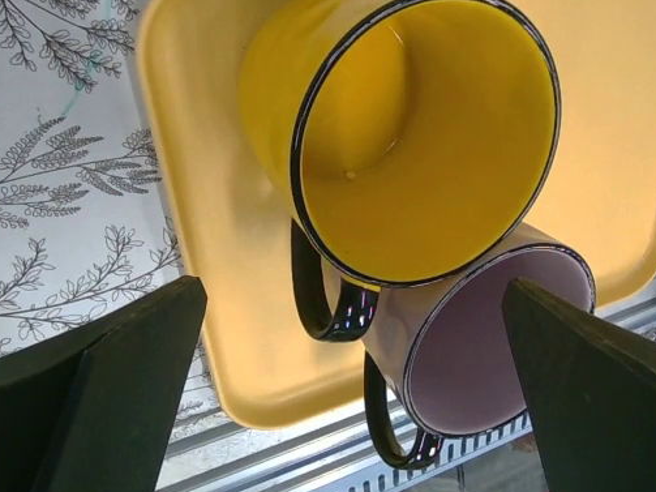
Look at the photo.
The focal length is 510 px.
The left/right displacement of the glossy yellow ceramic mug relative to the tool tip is 2 cm to the right.
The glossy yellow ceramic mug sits 22 cm from the camera.
